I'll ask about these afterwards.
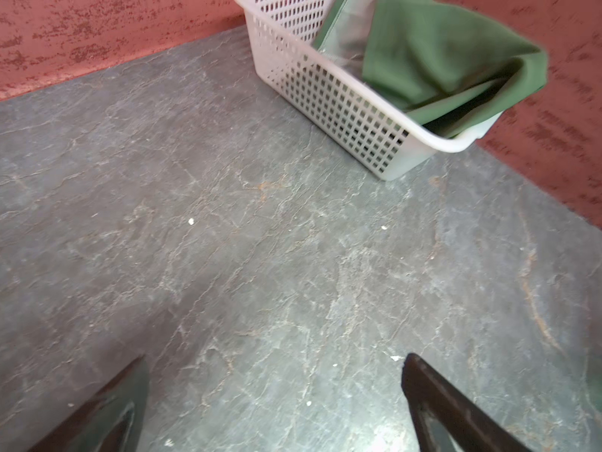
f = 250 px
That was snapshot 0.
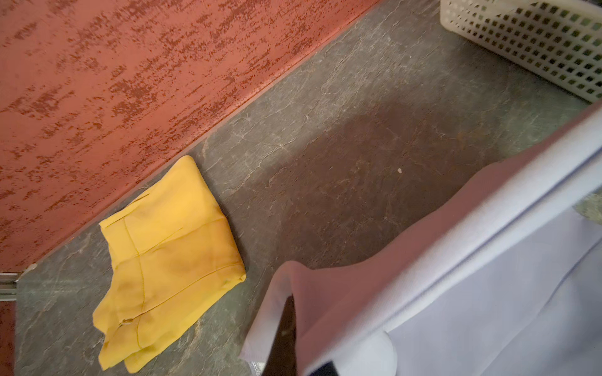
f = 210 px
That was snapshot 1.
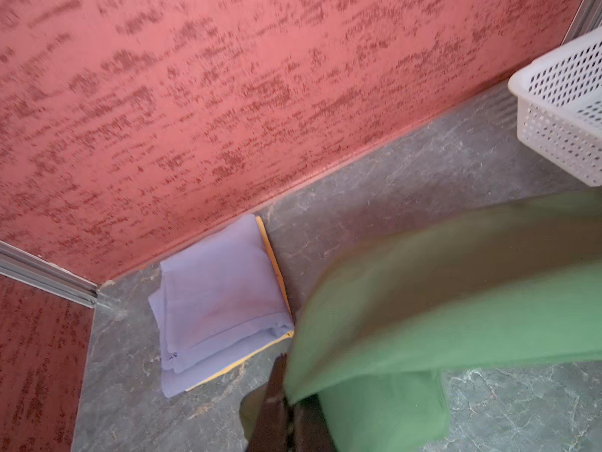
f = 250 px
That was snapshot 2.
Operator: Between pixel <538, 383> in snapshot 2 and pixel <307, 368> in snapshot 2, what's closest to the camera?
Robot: pixel <307, 368> in snapshot 2
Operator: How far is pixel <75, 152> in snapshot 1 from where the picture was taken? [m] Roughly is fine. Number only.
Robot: 0.34
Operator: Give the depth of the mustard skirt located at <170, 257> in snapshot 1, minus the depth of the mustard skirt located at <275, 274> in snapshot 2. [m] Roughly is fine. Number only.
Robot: -0.09
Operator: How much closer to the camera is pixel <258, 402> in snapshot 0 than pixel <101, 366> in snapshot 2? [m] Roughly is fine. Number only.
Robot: 0.24
